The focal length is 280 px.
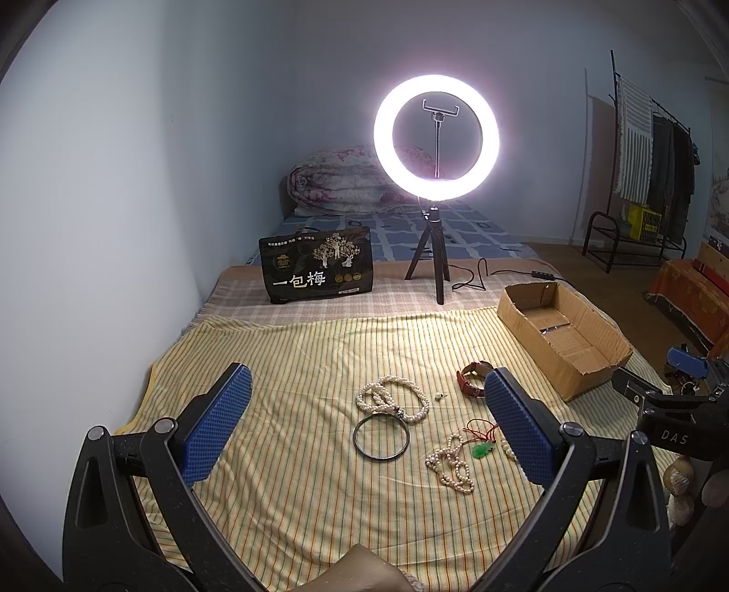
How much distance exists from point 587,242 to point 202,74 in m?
2.430

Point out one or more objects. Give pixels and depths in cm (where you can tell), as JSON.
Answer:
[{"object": "yellow striped cloth", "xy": [296, 456], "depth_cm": 28.7}, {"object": "small earring", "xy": [438, 396], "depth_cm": 36.1}, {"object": "folded quilt", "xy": [342, 182], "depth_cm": 122.9}, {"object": "white pearl necklace", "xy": [394, 401]}, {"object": "brown leather watch", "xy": [472, 378], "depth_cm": 39.2}, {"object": "tripod", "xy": [436, 137]}]

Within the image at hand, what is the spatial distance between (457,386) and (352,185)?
1077 millimetres

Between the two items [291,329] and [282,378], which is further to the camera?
[291,329]

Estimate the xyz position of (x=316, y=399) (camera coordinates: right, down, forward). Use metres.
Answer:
(-0.067, 0.156, 0.365)

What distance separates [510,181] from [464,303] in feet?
5.238

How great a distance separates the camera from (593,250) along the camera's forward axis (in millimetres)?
1754

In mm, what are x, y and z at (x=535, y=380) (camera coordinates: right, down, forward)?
(270, 147, 370)

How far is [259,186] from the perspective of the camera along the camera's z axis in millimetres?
967

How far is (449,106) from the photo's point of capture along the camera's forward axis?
1.442 ft

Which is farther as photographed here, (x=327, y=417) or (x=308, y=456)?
(x=327, y=417)

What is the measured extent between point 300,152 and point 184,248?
122.6 centimetres

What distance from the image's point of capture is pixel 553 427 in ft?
0.205

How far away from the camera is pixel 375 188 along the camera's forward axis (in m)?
1.258

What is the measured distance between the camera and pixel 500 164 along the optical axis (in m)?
1.653

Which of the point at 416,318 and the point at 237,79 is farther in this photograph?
the point at 237,79

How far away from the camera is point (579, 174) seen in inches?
63.55

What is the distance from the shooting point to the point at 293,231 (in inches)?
44.01
